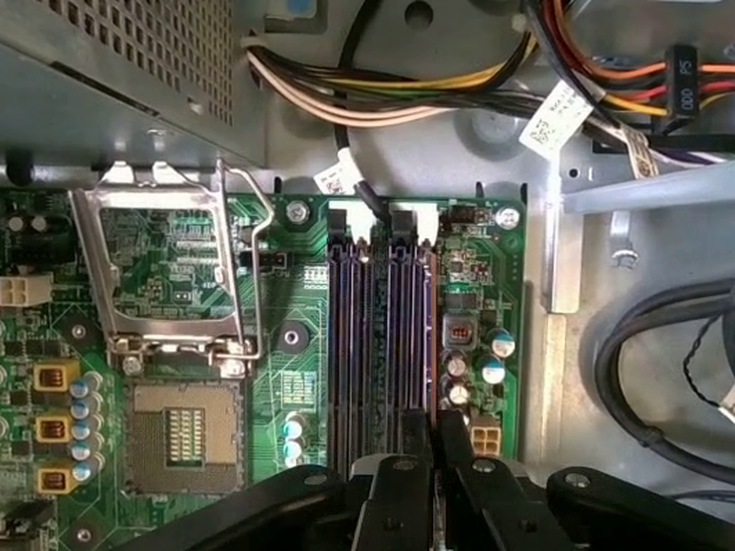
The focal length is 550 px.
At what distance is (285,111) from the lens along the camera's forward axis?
0.194 m

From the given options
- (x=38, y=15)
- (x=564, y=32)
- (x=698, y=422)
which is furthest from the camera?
(x=698, y=422)

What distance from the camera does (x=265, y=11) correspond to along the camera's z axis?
0.628 feet

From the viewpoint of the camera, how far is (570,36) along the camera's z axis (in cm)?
14.6

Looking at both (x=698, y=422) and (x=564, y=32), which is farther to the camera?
(x=698, y=422)

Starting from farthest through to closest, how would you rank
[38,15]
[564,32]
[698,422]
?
[698,422]
[564,32]
[38,15]

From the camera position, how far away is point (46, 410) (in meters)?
0.196

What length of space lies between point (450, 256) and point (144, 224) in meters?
0.105

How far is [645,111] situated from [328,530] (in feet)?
0.466

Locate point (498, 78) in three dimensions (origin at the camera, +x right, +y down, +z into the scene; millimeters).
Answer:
(43, -65, 177)

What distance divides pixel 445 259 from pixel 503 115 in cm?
5.7

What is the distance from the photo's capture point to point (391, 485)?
0.364 feet

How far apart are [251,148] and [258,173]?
20mm

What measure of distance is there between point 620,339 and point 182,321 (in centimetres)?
15.5

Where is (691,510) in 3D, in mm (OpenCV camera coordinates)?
(57, 42, 93)

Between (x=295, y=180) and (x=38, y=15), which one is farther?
(x=295, y=180)

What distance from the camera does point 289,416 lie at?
194mm

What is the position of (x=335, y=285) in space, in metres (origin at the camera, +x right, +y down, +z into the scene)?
(-0.011, 0.004, 0.185)

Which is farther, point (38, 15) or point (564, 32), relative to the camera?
point (564, 32)

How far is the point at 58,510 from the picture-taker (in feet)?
0.657

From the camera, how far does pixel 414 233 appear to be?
17.0 cm

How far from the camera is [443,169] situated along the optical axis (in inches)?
7.67
